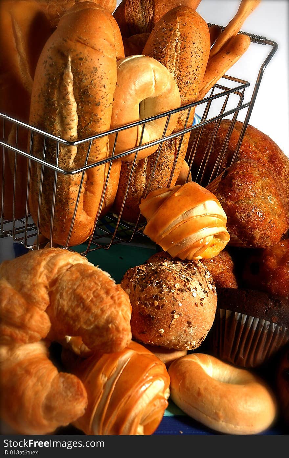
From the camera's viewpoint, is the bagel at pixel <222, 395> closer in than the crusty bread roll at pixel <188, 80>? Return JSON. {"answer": true}
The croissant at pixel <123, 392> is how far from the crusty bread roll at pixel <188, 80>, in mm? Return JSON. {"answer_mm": 363}
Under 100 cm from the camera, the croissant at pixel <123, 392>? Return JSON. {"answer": true}
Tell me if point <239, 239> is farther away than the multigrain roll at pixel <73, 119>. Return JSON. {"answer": true}
